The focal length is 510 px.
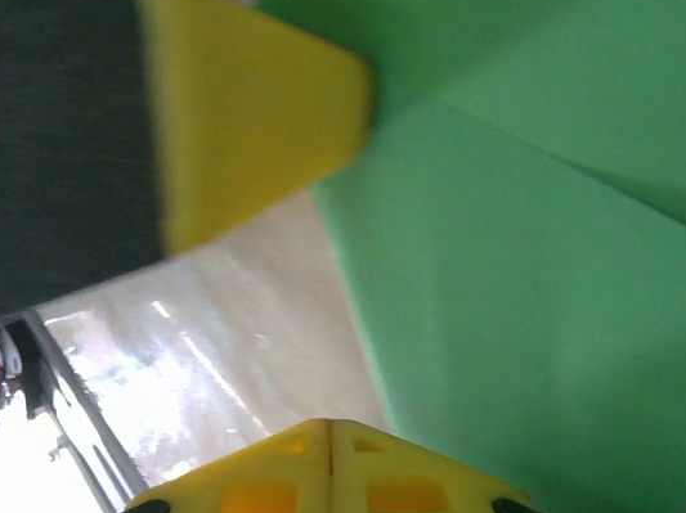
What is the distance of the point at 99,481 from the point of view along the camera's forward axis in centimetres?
26.0

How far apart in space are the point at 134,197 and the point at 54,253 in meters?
0.01

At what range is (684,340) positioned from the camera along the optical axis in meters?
0.06

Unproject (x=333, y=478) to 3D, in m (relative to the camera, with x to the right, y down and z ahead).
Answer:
(-0.001, 0.030, 0.069)

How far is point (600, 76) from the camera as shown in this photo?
63mm

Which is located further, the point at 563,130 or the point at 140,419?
the point at 140,419

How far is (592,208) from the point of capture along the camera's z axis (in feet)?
0.22

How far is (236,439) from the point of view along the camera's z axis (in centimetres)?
14.8

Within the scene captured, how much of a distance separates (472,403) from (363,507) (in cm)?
3.1

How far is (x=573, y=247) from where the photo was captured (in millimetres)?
70

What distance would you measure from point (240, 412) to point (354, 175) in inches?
3.26

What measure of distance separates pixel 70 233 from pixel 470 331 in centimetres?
6.2

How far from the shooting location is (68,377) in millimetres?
257

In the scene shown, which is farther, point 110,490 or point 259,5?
point 110,490

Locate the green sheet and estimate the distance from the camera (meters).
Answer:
[556,262], 0.072 meters

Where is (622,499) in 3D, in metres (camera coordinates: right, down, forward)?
(0.040, 0.035, 0.074)

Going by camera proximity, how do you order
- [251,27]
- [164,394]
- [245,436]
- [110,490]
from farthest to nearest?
[110,490] → [164,394] → [245,436] → [251,27]

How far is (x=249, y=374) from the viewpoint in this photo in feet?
0.44
